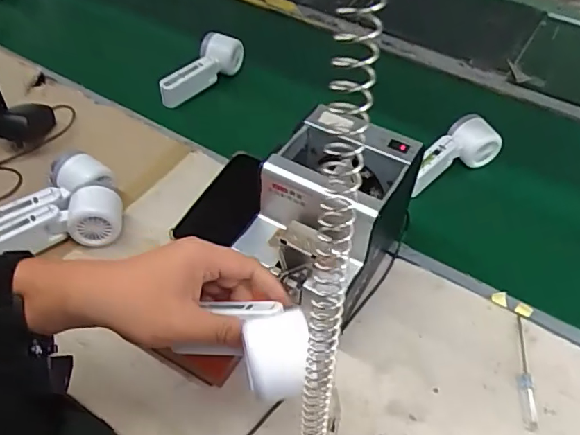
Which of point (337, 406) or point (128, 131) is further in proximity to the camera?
point (128, 131)

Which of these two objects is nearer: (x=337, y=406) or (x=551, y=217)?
(x=337, y=406)

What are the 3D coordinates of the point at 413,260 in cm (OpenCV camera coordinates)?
(14.4, 5.1, 60.5)

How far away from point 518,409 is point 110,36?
1219mm

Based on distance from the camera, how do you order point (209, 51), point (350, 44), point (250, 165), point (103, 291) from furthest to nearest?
1. point (350, 44)
2. point (209, 51)
3. point (250, 165)
4. point (103, 291)

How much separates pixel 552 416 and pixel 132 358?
412 mm

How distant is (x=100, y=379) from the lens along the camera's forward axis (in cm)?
49.2

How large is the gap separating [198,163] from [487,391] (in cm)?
45.9

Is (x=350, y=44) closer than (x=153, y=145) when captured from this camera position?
No

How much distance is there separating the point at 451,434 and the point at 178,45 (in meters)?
0.979

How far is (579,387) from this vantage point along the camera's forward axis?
0.513 metres

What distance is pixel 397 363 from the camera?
0.518 metres

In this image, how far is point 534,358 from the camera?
528mm

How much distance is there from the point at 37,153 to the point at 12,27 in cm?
61.2

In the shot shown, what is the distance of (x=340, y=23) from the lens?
1.079 m

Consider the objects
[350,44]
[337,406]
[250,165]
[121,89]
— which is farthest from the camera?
[121,89]

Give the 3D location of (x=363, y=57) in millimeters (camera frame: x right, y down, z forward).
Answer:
(147, -322, 1036)

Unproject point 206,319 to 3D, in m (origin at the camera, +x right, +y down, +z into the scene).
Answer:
(-0.064, 0.078, 0.393)

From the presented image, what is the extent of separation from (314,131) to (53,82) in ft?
1.785

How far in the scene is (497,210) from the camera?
823 mm

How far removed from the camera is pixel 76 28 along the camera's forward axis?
4.322 feet

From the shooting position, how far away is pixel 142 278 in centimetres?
38.9

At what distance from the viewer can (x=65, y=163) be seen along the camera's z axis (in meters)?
0.659
